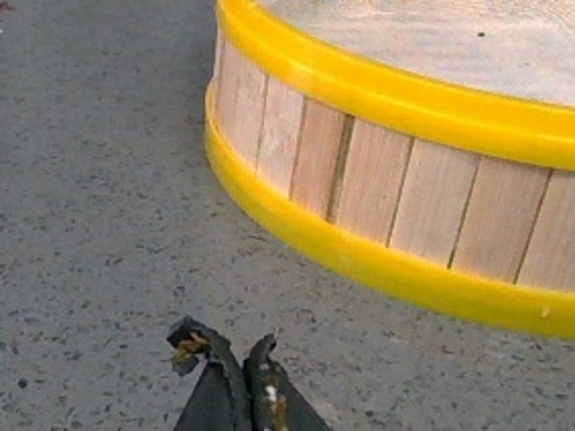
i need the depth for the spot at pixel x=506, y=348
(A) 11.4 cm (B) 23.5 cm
B
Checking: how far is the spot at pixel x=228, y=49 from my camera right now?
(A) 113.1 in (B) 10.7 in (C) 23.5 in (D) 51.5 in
B
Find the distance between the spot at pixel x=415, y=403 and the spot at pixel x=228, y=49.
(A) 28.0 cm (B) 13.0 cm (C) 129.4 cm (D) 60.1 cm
B
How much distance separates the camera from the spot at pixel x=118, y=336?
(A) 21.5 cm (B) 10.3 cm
A
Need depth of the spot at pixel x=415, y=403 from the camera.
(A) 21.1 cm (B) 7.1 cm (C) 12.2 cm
A
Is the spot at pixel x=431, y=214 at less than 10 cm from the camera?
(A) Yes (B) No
B
